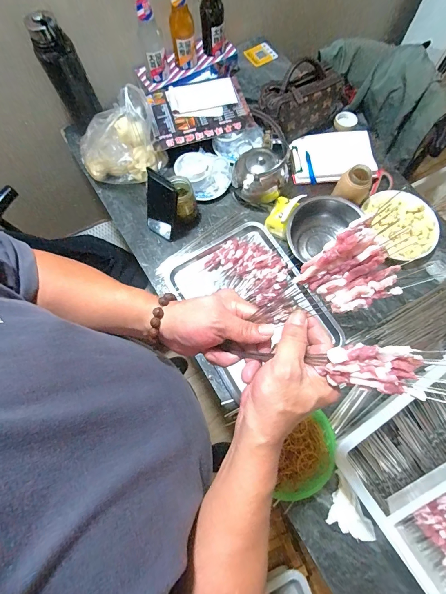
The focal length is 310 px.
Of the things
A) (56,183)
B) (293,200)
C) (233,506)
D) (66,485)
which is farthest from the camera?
(56,183)

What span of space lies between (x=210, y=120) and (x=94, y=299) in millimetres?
642

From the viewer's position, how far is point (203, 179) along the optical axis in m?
0.761

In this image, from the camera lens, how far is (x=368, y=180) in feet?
2.258

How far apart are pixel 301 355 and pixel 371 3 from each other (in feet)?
4.548

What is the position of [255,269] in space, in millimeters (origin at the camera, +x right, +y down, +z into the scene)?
(71, -61, 681)

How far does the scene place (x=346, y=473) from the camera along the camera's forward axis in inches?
20.28

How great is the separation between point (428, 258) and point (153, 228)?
27.22 inches

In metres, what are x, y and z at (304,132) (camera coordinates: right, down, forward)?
(0.218, -0.440, 0.818)

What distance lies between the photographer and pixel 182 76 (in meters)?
0.840

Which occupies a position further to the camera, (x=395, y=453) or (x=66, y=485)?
(x=395, y=453)

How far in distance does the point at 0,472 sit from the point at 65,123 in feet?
3.039

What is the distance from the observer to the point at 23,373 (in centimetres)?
20.9

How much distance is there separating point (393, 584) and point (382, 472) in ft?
0.606

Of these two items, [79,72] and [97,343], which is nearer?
[97,343]

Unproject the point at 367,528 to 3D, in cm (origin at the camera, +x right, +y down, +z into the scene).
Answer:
(27.3, 43.8, 57.7)

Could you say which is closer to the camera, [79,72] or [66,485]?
[66,485]

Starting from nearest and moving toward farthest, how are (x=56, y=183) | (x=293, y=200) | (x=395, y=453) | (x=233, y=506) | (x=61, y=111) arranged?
(x=233, y=506), (x=395, y=453), (x=293, y=200), (x=61, y=111), (x=56, y=183)

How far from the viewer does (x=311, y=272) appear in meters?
0.306

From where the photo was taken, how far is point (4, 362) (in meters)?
0.203

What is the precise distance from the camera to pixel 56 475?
19.2 cm

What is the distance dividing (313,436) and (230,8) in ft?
3.834

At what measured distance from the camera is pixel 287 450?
58.9cm
